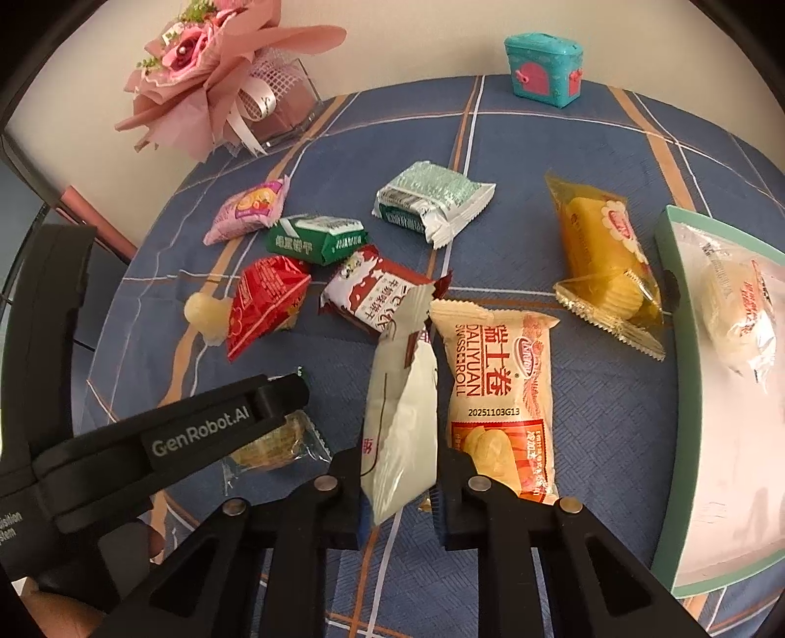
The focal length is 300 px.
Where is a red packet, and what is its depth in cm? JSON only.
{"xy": [271, 289], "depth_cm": 16.7}
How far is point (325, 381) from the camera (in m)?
0.183
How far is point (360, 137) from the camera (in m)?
0.284
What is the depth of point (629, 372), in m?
0.130
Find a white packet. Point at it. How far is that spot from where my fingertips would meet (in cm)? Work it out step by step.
Where the fingertips would meet: at (400, 428), depth ≈ 12.9 cm
White packet: at (399, 430), depth ≈ 8.4 cm
Ahead = object depth - fingertip depth = 8.4 - 12.9 = -4.5 cm
Right of the fingertips ≈ -0.1 cm
Down from the fingertips ≈ -1.2 cm
Straight-line distance = sqrt(ahead^2 + right^2 + down^2) = sqrt((-4.5)^2 + (-0.1)^2 + (-1.2)^2) = 4.7 cm
